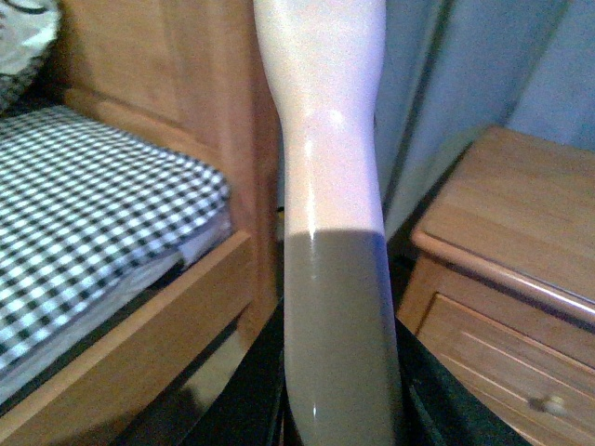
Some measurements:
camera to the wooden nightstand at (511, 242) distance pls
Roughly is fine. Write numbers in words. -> forty-two centimetres
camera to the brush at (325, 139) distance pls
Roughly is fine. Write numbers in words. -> nine centimetres
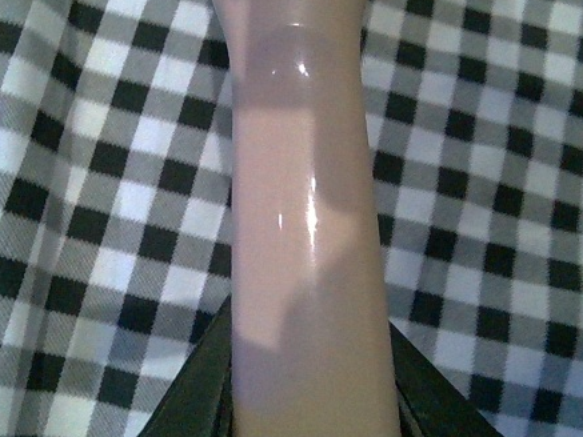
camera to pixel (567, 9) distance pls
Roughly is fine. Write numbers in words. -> nineteen centimetres
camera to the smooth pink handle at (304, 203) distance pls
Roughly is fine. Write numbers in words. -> eight centimetres
